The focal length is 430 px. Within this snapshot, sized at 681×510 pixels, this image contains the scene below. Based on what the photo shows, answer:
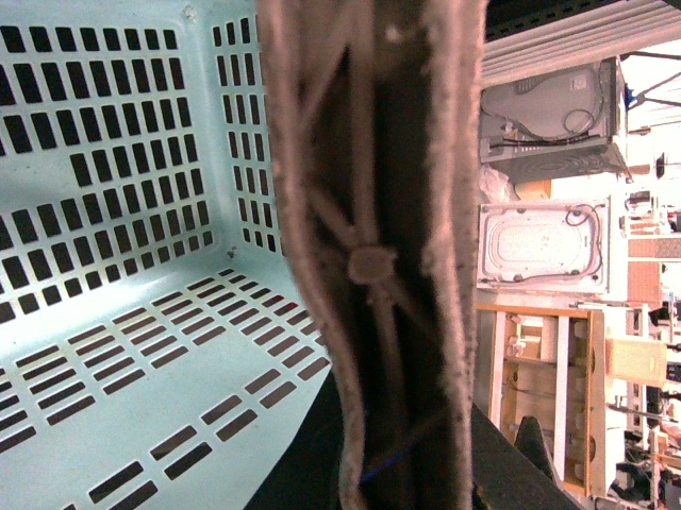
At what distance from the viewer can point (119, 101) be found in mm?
278

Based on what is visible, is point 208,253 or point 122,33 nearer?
point 122,33

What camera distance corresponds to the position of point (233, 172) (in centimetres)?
33.8

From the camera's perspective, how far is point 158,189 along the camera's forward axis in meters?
0.32

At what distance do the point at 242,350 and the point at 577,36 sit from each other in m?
0.74

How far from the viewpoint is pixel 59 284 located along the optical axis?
0.947 feet

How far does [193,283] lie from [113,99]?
5.83 inches

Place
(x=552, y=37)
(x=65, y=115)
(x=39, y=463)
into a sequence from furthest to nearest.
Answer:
(x=552, y=37)
(x=65, y=115)
(x=39, y=463)

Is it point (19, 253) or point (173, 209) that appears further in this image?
point (173, 209)

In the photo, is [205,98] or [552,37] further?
[552,37]

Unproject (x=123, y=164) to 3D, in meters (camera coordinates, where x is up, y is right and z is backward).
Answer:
(0.067, -0.150, -0.293)

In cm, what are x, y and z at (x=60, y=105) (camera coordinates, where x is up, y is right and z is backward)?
(9.5, -17.1, -25.8)

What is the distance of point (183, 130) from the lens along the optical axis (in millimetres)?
313

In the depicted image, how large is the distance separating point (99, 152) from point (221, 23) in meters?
0.12

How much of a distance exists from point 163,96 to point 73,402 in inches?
8.15

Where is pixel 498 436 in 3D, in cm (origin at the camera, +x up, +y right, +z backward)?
(-3.5, 3.2, -8.4)

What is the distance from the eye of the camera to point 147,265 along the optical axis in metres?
0.33

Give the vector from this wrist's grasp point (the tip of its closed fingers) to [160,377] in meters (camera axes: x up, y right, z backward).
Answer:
(-0.052, -0.121, -0.161)

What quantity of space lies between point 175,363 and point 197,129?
0.17m

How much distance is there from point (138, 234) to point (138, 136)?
0.07 m

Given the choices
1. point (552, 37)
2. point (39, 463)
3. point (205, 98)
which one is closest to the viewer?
point (39, 463)

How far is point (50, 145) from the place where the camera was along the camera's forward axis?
260 millimetres

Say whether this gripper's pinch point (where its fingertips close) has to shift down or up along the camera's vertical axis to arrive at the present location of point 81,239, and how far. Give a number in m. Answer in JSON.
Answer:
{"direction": "up", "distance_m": 0.036}

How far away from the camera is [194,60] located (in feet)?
0.99

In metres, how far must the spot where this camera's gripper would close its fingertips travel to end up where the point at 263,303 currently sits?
0.24

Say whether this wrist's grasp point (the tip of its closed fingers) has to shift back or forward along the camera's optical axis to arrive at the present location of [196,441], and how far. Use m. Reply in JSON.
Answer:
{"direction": "forward", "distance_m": 0.126}

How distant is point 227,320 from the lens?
1.021 feet
